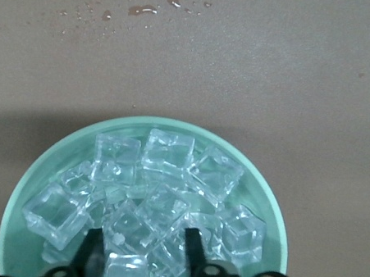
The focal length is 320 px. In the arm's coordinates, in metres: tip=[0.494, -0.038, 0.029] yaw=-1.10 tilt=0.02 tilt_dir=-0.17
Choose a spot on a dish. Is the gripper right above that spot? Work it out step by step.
Dish: at (22, 202)
Where the gripper would land: (144, 236)
Gap right in the picture: about -0.058 m
Gap up in the picture: about 0.026 m
Picture right, in the arm's axes = (cos(yaw), sin(yaw)) = (cos(-1.10), sin(-1.10)) = (0.454, -0.891)
Picture up, in the arm's axes = (-sin(yaw), cos(yaw)) = (0.891, 0.454)
Move = gap right * picture right + gap up * picture up = -0.058 * (0.454, -0.891) + 0.026 * (0.891, 0.454) = (-0.003, 0.063) m
Goal = tip + move = (0.494, -0.038) + (-0.003, 0.063) = (0.491, 0.025) m
Length of the move = sqrt((-0.003)^2 + 0.063^2) = 0.063 m
Lined up (within 0.02 m)? 0.063 >= 0.02, so no
